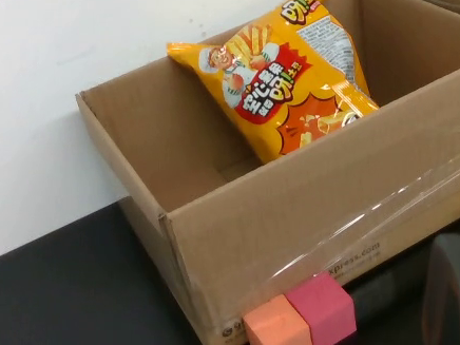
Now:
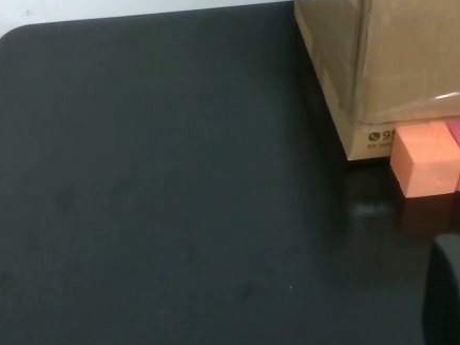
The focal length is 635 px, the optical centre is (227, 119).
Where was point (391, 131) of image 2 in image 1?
[240, 321]
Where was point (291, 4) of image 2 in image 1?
[117, 205]
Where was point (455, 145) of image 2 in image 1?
[297, 315]
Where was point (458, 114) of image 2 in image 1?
[291, 286]
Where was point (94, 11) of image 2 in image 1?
out of view
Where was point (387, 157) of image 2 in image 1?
[247, 344]
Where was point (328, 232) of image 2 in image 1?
out of view
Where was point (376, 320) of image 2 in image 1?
out of view
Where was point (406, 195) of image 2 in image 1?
out of view
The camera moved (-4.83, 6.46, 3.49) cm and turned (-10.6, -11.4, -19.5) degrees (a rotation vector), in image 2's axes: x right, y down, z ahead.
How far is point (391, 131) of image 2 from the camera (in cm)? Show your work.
Same point in image 1: (240, 321)
Lens distortion: small
Corrected for the turn = (240, 321) rotated by (10.6, 11.4, 19.5) degrees = (316, 215)
Disparity in y = 215 - 131 = 84 px
Pixels from centre = 215 - 119 = 96 px
Depth = (focal length * move down - pixels from centre * move ahead) / disparity = (635 * 6.46 - 96 * 3.49) / 84 = (4102.1 - 335.04) / 84 = 3767.06 / 84 = 44.8 cm
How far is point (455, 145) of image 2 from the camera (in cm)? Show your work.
Same point in image 1: (297, 315)
Lens distortion: small
Corrected for the turn = (297, 315) rotated by (10.6, 11.4, 19.5) degrees = (371, 231)
Disparity in y = 231 - 145 = 86 px
Pixels from centre = 231 - 119 = 112 px
Depth = (focal length * move down - pixels from centre * move ahead) / disparity = (635 * 6.46 - 112 * 3.49) / 86 = (4102.1 - 390.88) / 86 = 3711.22 / 86 = 43.2 cm
